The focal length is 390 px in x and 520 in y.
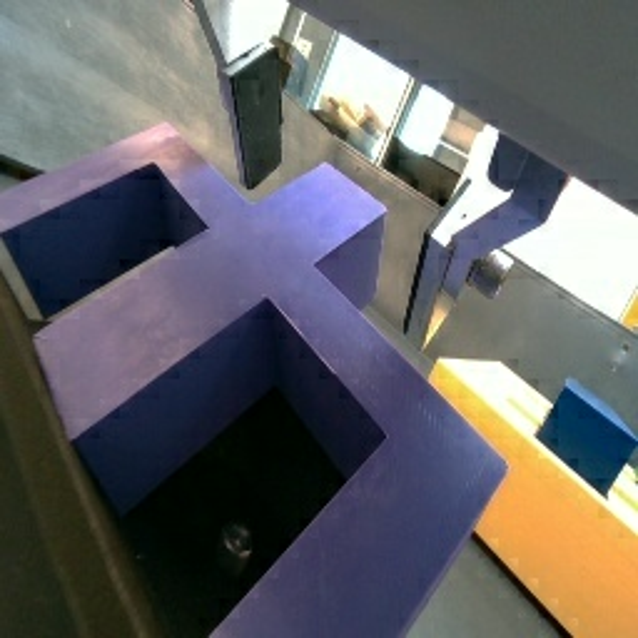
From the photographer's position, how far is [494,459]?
0.08m

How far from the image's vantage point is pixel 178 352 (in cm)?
9.2

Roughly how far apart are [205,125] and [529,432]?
0.35 m

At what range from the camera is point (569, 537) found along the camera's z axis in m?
0.19

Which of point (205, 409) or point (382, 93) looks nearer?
point (205, 409)

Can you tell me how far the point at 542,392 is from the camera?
46.7 cm

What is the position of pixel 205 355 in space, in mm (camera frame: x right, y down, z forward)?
(-26, 7, 96)

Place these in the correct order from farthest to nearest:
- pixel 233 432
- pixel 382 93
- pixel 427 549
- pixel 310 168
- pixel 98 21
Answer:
pixel 382 93 > pixel 310 168 > pixel 98 21 > pixel 233 432 > pixel 427 549

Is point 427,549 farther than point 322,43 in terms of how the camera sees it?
No

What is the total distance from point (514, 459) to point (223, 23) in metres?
0.21

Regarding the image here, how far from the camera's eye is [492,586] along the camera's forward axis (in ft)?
0.63

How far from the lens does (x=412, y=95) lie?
231.5 cm

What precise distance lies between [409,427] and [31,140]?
28.2cm

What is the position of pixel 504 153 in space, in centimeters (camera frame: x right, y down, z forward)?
(4.5, -2.9, 9.1)

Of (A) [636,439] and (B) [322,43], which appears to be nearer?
(A) [636,439]

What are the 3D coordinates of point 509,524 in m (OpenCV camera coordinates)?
(0.106, 0.083, 0.207)

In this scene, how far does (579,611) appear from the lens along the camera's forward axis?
188mm

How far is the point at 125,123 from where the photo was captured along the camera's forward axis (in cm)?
31.4

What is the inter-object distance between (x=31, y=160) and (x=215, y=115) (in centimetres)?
20.2

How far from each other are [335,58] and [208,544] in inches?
143.24

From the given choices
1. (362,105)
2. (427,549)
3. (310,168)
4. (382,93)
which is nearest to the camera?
(427,549)

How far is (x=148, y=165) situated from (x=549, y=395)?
48.4cm

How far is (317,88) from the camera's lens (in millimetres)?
3367
